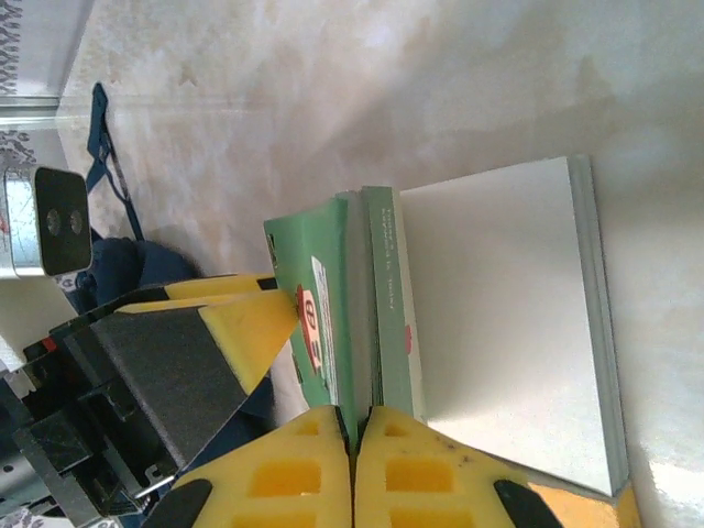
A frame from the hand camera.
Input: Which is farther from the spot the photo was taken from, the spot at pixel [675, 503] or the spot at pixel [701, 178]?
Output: the spot at pixel [675, 503]
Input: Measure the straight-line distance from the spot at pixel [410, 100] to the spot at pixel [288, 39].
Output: ~0.075 m
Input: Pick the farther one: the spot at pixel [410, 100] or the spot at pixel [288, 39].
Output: the spot at pixel [288, 39]
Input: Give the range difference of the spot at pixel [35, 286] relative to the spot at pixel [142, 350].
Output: ~0.036 m
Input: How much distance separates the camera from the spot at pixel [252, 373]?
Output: ~0.150 m
